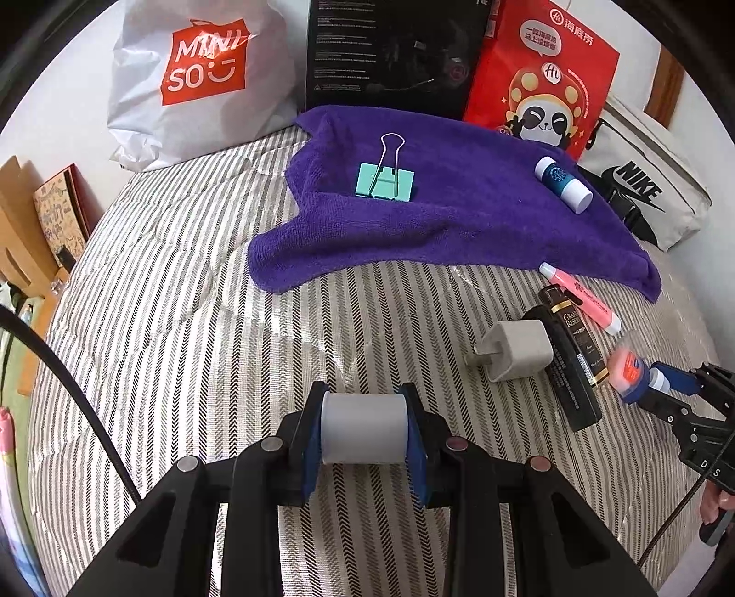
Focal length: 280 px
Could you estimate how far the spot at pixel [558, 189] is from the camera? 25 centimeters
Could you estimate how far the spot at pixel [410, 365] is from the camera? 14 centimeters
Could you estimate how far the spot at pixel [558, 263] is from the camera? 18 centimeters
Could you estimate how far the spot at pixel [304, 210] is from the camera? 13 centimeters
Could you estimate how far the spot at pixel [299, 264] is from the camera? 15 centimeters
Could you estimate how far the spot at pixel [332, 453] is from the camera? 10 centimeters
